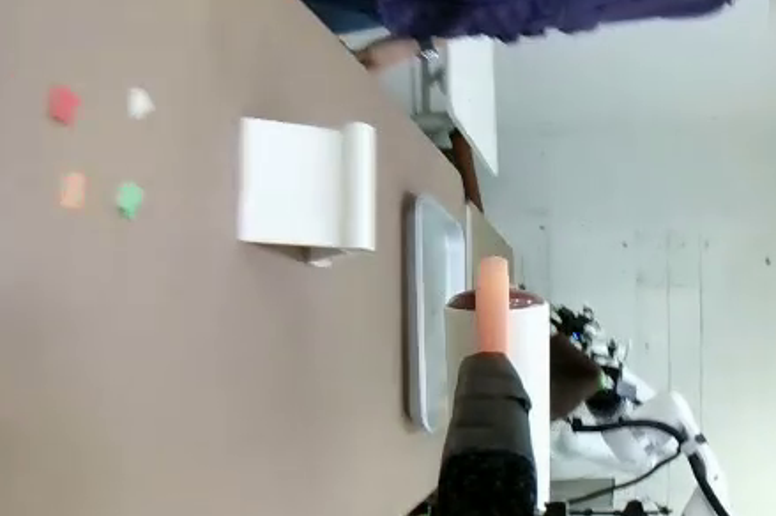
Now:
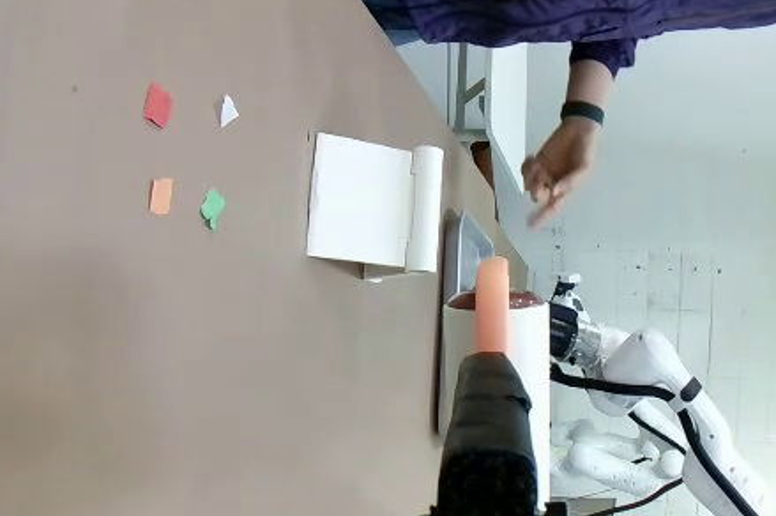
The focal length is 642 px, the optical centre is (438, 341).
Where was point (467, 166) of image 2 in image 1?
[424, 148]
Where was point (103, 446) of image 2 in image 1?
[23, 434]
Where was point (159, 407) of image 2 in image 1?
[82, 395]
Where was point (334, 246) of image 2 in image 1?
[267, 229]
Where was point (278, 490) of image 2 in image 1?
[222, 477]
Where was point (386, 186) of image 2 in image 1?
[317, 166]
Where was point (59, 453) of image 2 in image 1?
out of view
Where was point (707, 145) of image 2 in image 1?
[687, 119]
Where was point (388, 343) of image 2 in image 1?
[342, 328]
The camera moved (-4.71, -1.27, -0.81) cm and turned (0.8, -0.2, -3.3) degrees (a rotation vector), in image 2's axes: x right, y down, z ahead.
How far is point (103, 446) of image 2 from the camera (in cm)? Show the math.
In image 1: (23, 434)
Lens distortion: too large to triangulate
Estimated depth ≈ 28.5 cm
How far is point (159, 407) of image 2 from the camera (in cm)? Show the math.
In image 1: (82, 395)
Lens distortion: too large to triangulate
Estimated depth ≈ 32.9 cm
